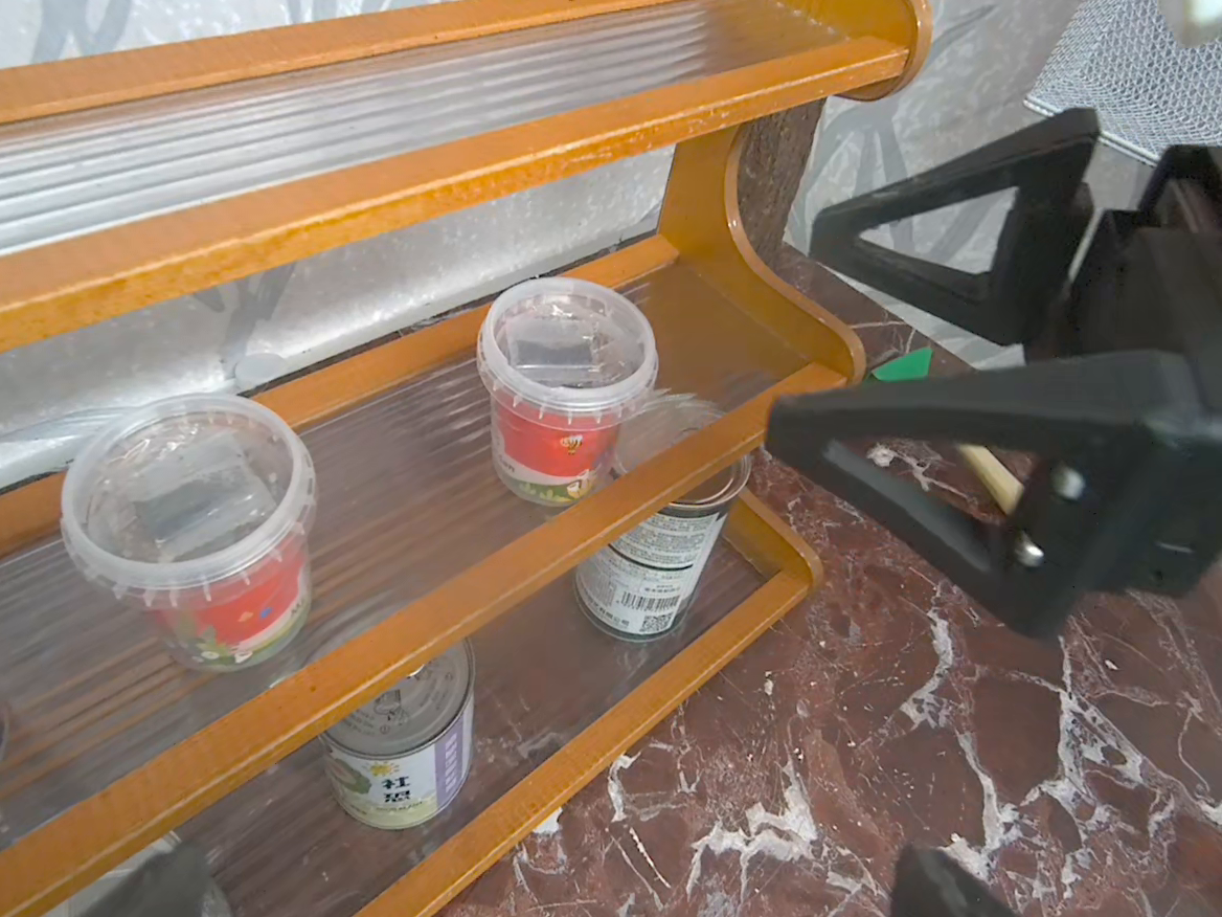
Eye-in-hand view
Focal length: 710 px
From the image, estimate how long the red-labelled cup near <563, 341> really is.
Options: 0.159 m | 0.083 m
0.083 m
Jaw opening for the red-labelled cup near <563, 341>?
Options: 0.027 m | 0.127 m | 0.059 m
0.059 m
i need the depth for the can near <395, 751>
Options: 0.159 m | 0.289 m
0.289 m
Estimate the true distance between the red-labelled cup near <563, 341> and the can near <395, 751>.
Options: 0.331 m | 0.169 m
0.169 m
